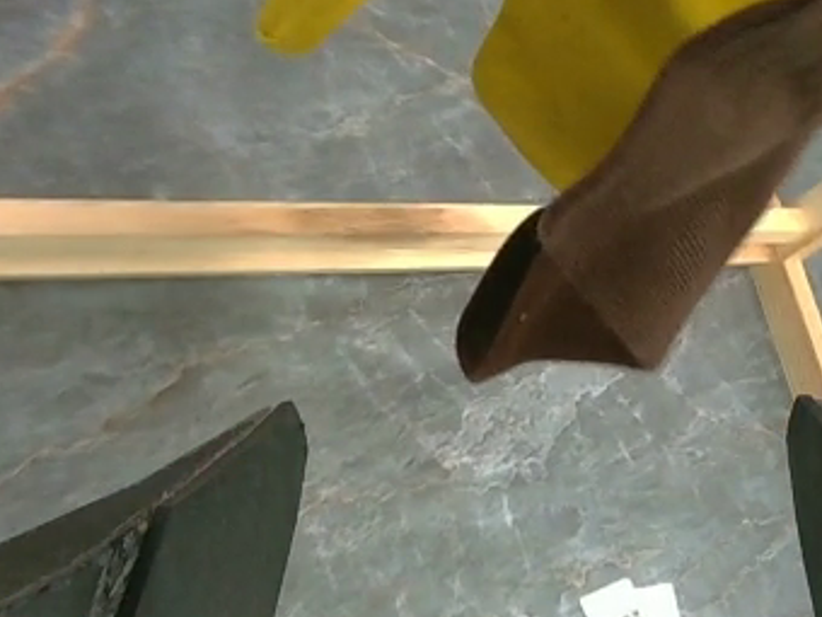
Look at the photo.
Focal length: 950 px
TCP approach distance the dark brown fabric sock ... 34 millimeters.
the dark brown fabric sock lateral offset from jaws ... Right by 10 millimeters.
